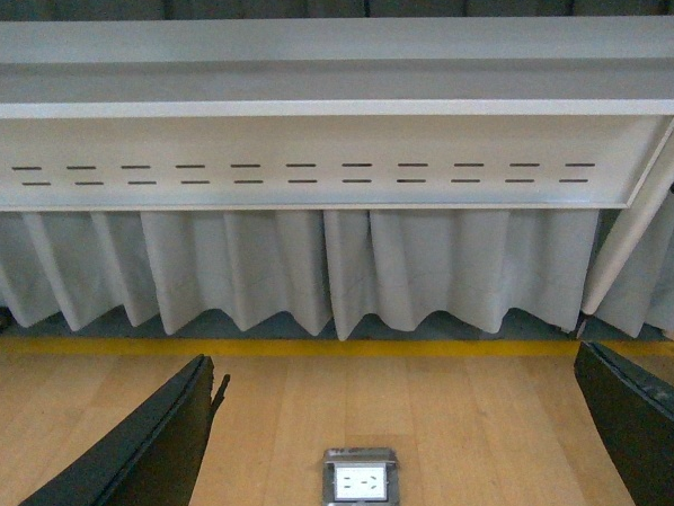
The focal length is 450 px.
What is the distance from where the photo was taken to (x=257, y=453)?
2.395 feet

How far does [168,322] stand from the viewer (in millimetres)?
894

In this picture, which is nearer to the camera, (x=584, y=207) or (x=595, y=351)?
(x=595, y=351)

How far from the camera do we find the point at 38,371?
2.921 ft

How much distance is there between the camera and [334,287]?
2.816ft

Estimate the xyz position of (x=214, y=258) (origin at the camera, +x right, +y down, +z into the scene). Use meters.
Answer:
(-0.239, 0.011, 0.879)

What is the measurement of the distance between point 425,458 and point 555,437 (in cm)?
22.9

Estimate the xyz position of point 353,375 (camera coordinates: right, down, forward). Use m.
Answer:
(0.032, 0.238, 0.867)

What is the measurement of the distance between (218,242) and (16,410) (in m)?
0.48

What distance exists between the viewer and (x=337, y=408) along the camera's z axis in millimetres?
801

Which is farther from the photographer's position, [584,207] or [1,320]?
[1,320]

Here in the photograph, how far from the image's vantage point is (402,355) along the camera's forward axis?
913 millimetres

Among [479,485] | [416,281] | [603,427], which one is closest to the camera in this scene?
[603,427]

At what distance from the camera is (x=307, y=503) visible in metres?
0.66

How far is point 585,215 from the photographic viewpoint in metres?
0.76

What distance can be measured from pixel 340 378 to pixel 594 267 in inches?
20.10

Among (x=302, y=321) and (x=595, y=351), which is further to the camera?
(x=302, y=321)

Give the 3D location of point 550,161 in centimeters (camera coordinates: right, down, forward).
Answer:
(33.1, -14.2, 69.0)

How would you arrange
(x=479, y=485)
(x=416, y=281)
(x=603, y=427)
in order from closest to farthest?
(x=603, y=427)
(x=479, y=485)
(x=416, y=281)

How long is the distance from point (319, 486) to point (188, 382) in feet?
2.22

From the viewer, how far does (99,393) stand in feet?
2.78

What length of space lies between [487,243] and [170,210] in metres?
0.57
